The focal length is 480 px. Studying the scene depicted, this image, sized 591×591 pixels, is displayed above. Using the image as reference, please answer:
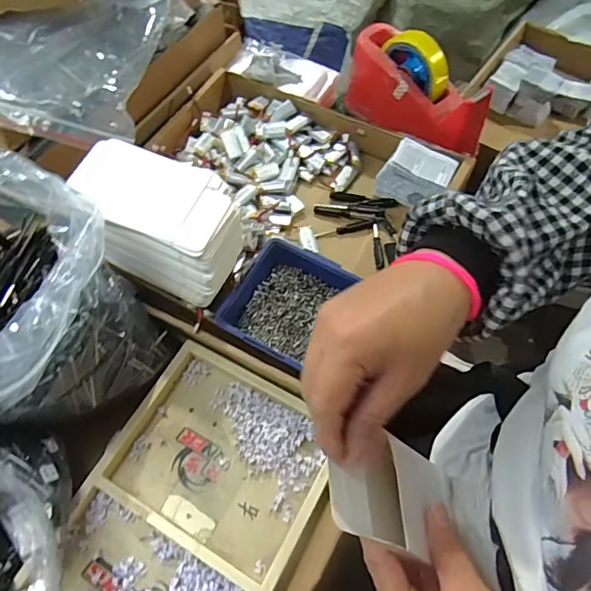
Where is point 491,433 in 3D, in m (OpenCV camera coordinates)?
(0.147, 0.105, 0.376)

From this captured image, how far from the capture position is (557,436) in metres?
0.244

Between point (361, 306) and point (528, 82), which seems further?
point (528, 82)

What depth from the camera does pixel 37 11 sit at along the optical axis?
1.645ft

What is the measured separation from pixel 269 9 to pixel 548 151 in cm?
118.7

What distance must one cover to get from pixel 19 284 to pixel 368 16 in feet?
4.004

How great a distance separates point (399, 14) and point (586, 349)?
133.2 cm

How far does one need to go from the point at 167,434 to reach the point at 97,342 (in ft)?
0.414

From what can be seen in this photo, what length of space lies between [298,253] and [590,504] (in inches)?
14.19

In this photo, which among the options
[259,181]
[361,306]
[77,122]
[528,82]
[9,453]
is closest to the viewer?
[361,306]

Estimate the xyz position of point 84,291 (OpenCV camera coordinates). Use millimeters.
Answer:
(-174, -3, 382)

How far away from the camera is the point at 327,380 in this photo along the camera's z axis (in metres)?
0.254

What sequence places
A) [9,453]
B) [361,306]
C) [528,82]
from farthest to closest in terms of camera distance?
[528,82] → [9,453] → [361,306]

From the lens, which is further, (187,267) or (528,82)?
(528,82)

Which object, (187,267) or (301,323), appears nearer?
(187,267)

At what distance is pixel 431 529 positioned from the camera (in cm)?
30.2

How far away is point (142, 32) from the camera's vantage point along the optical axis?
1.850ft

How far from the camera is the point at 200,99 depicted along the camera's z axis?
0.654 meters

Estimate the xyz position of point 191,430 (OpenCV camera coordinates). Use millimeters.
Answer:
(-107, 137, 479)

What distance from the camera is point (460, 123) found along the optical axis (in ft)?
1.962

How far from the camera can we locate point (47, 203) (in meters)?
0.413

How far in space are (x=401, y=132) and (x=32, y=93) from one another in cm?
42.8

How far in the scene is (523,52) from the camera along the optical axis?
932 mm
